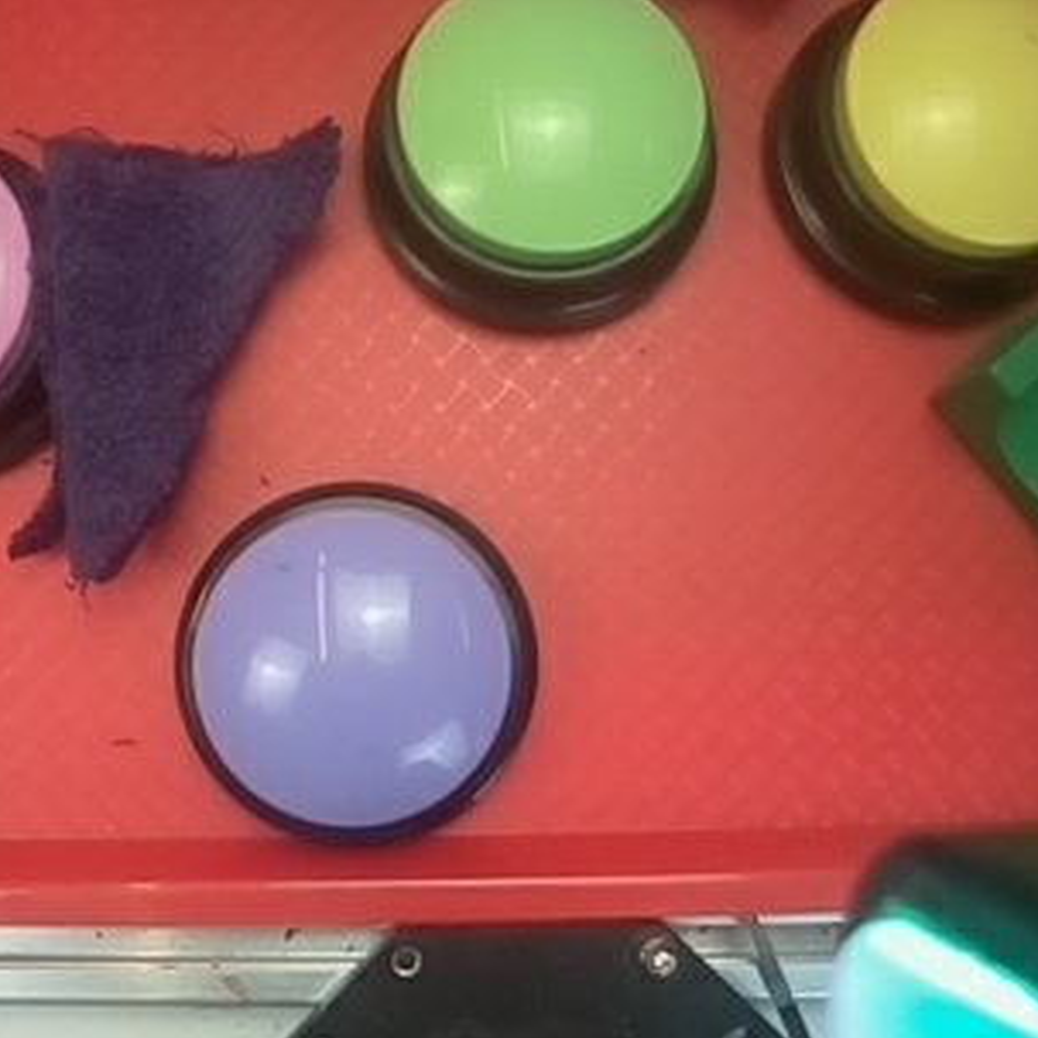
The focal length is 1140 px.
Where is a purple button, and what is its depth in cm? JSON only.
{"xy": [364, 662], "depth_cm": 24.7}
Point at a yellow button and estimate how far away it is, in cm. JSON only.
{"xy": [971, 118], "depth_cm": 25.4}
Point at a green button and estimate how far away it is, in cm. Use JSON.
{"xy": [546, 135], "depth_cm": 25.1}
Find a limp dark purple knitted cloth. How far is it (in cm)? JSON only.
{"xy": [145, 316], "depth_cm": 25.4}
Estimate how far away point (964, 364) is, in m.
0.29
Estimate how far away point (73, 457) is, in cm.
24.7
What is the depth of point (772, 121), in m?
0.28
